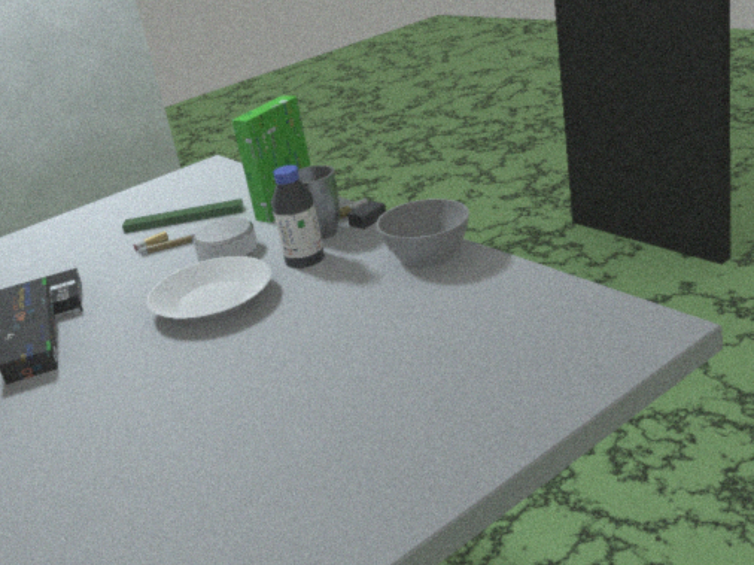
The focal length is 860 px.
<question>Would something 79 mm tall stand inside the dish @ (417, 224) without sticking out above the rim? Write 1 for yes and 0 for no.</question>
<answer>0</answer>
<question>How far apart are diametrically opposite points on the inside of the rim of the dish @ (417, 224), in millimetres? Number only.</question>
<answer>109</answer>
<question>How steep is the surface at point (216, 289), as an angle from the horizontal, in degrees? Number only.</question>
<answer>1</answer>
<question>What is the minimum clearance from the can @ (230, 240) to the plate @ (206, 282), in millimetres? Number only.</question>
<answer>21</answer>
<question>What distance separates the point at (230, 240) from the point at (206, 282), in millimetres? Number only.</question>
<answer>71</answer>
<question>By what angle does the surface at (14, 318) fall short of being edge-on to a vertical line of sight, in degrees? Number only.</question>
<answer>81</answer>
